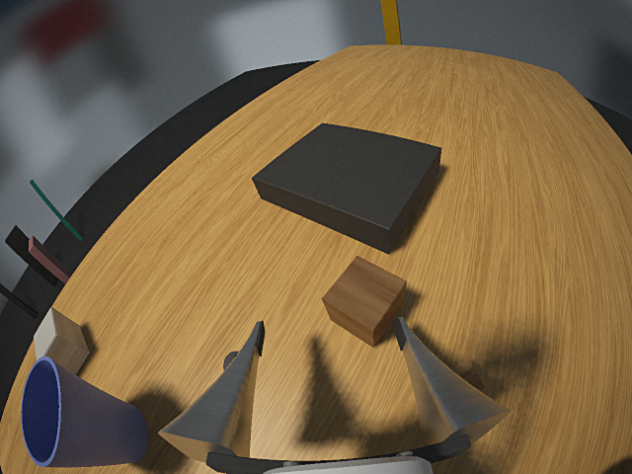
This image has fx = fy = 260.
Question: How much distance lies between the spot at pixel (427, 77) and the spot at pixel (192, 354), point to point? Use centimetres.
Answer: 64.6 cm

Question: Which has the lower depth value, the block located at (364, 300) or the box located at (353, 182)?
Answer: The block

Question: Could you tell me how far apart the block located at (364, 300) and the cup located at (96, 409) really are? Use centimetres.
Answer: 19.3 cm

